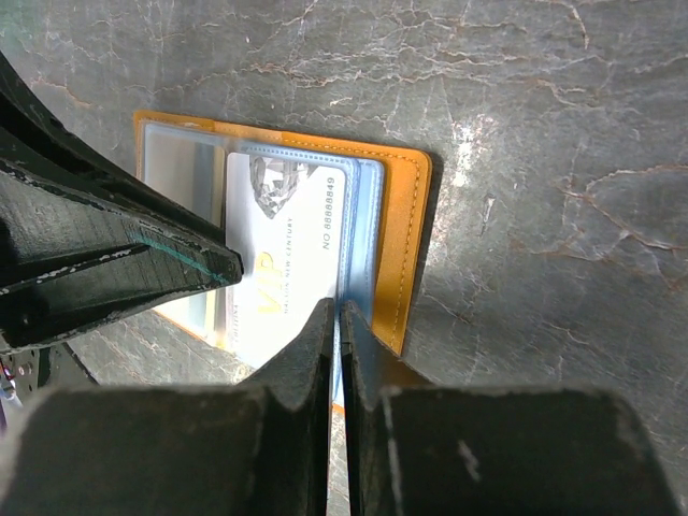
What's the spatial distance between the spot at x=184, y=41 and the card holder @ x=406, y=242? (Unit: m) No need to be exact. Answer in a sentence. The real-world distance between the spot at x=184, y=41 and the card holder @ x=406, y=242 is approximately 0.14 m.
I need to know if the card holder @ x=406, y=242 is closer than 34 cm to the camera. yes
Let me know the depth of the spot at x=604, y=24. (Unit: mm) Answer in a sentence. The distance between the lens and the spot at x=604, y=24 is 102 mm.
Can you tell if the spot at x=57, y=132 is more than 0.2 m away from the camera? no
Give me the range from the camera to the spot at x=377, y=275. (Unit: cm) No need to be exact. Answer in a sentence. The camera is separated from the spot at x=377, y=275 by 15 cm.
